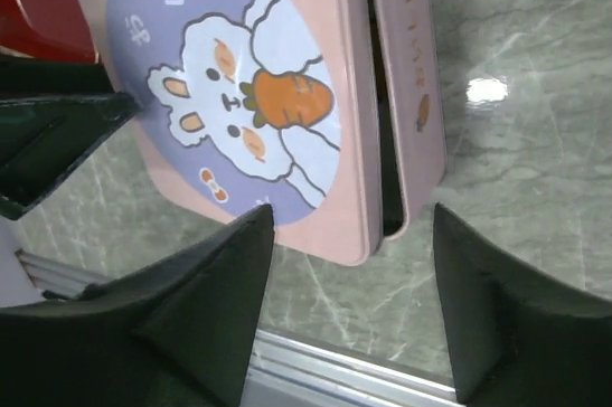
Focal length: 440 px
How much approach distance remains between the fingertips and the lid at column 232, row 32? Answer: The approach depth from the fingertips to the lid at column 232, row 32 is about 0.094 metres.
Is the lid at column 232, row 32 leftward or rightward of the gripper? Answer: The lid at column 232, row 32 is positioned to the gripper's left.
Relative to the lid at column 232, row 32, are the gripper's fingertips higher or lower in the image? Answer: The gripper's fingertips are lower in the image.
